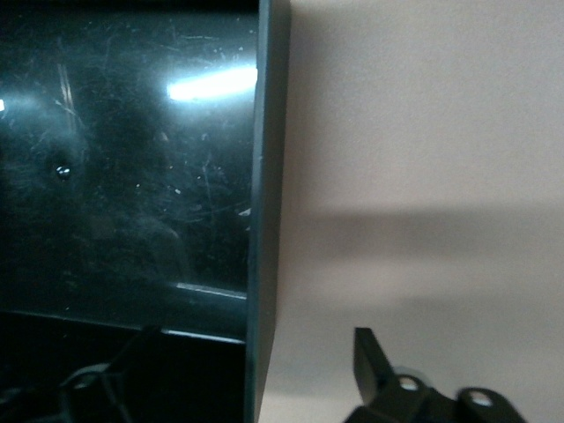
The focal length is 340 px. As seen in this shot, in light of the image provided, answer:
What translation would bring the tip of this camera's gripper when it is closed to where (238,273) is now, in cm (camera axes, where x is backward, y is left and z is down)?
(-6.6, 2.0, -1.9)

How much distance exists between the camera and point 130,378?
0.120 meters

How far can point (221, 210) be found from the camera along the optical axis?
0.224 meters

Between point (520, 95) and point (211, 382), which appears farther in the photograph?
point (211, 382)

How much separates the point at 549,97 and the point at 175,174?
8.79 inches

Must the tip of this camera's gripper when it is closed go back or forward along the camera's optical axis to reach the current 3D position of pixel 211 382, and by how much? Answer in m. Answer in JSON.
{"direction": "forward", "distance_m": 0.045}

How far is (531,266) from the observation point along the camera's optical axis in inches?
7.92

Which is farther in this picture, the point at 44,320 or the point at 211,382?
the point at 44,320

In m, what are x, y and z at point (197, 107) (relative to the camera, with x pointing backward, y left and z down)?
(-0.214, 0.054, -0.066)

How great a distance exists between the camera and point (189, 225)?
0.229 meters

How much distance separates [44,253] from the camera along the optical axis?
24.9cm

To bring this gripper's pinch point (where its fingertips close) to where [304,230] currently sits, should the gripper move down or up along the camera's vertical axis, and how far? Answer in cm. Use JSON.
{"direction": "up", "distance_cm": 4.9}

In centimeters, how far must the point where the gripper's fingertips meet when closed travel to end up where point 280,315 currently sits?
6.7

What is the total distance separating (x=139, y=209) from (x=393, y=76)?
18.2 cm

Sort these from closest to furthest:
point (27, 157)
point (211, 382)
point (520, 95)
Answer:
point (520, 95) < point (211, 382) < point (27, 157)

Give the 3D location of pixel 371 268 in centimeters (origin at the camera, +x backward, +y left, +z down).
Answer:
(-21.6, -5.5, 3.5)

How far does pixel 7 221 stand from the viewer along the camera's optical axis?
248 mm

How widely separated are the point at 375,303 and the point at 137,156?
0.183 meters

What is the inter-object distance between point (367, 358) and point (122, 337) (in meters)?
0.190

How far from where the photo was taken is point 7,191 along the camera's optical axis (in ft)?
0.799

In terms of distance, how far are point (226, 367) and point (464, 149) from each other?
0.198 m

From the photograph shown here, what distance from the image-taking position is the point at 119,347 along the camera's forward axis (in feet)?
0.759

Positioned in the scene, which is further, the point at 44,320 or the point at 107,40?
the point at 44,320

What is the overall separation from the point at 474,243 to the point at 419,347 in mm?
75

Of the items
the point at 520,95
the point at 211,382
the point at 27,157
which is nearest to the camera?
the point at 520,95

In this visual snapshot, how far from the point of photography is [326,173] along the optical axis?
0.690ft

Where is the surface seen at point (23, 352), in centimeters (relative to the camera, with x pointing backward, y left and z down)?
(-22.3, 17.3, 9.3)
